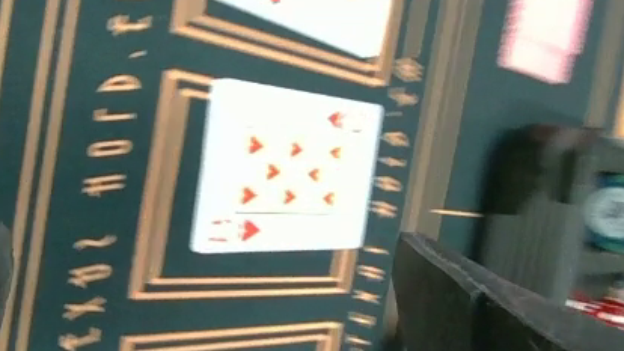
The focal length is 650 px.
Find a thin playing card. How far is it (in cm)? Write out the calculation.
Pixel: (291, 140)
Opposite edges: (276, 250), (297, 90)
Size in the image = sqrt((297 - 276)^2 + (250 - 90)^2) = 161 px
Actual size ≈ 6.3 cm
Depth = focal length * actual size / size in the image = 650 * 6.3 / 161 = 25.4 cm
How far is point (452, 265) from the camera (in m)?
0.115
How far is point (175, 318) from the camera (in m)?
0.231
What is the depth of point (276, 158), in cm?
24.9
